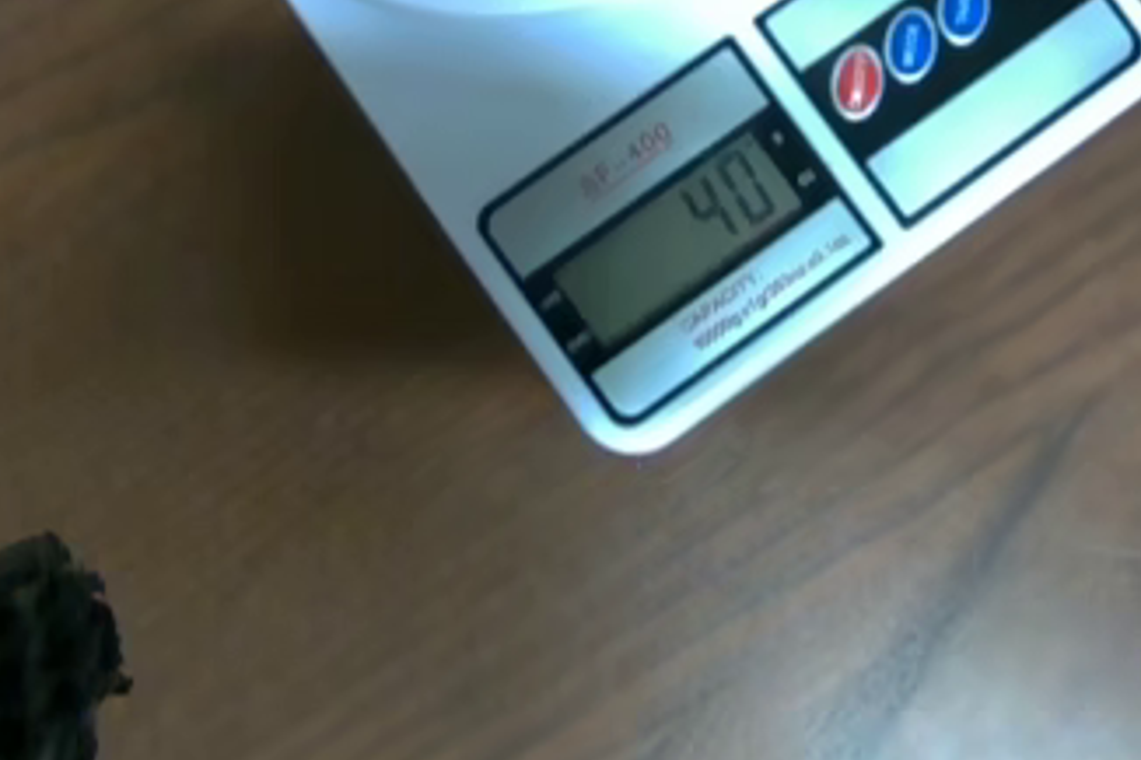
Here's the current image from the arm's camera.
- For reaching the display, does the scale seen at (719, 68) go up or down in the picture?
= down
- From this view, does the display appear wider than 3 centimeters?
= No.
